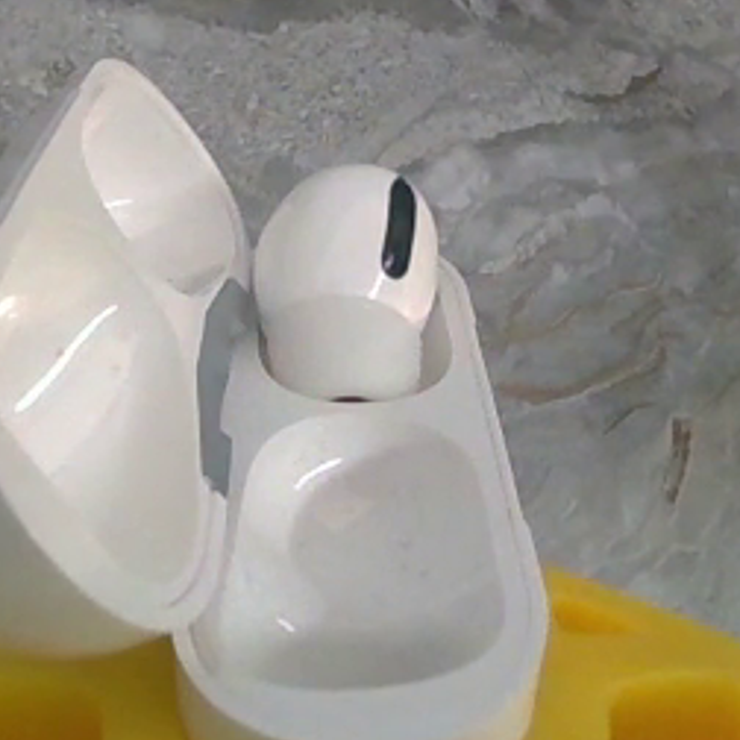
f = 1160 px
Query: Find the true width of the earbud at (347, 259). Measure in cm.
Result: 1.3 cm
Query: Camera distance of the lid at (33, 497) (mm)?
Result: 57 mm
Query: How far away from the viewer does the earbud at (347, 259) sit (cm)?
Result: 7.9 cm
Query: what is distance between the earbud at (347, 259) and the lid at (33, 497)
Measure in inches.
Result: 1.1 in
